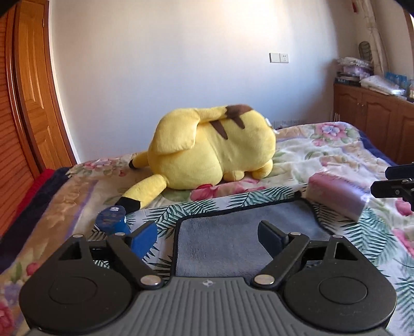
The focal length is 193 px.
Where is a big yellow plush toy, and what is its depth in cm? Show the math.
Position in the image: (212, 152)
Edge pixels: (180, 108), (200, 186)
Size in pixels = √((200 - 180)² + (186 - 108)²) = 81 px
Physical size ≈ 22.5 cm
Depth = focal length × physical size / size in pixels = 193 × 22.5 / 81 = 53.6 cm
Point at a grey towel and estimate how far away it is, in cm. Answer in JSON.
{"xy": [233, 232], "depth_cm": 35.3}
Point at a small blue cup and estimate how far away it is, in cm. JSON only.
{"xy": [112, 218], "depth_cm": 34.1}
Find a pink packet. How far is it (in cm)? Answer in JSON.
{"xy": [336, 194], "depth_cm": 35.1}
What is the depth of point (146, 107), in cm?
139.1
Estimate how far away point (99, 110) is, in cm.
134.3
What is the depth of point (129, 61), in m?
1.180
